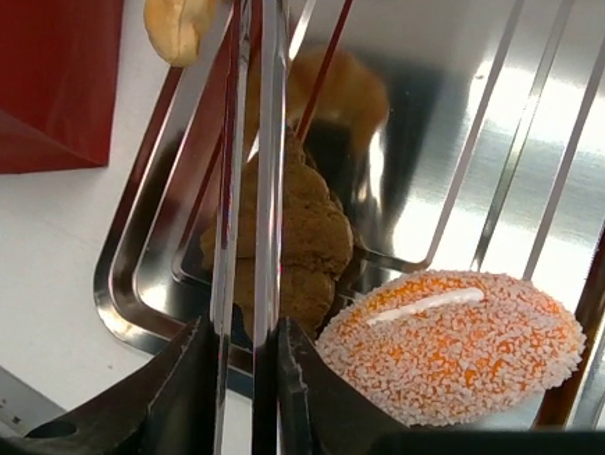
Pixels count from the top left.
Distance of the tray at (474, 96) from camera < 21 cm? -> nope
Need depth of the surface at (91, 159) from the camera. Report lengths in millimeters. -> 320 mm
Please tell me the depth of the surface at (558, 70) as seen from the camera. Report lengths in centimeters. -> 27 cm
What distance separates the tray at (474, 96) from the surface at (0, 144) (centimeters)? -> 26 cm
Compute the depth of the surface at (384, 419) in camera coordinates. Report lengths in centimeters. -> 8 cm
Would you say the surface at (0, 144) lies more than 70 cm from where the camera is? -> nope
